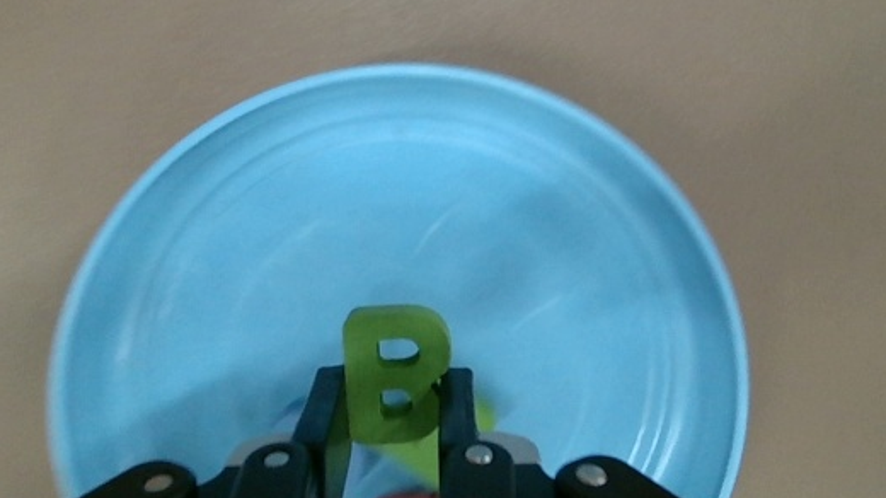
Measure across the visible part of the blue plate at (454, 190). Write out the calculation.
Real size ≈ 18.0 cm
Edge pixels: (77, 275), (732, 296)
Size in pixels = sqrt((732 - 77)^2 + (296 - 275)^2) = 655 px
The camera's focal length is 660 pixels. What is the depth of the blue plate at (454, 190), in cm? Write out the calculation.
Depth = focal length * real size / size in pixels = 660 * 18.0 / 655 = 18.1 cm
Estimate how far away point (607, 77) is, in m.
0.20
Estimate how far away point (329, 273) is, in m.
0.20
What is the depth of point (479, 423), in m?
0.20
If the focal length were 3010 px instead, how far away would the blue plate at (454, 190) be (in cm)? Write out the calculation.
Depth = focal length * real size / size in pixels = 3010 * 18.0 / 655 = 82.7 cm
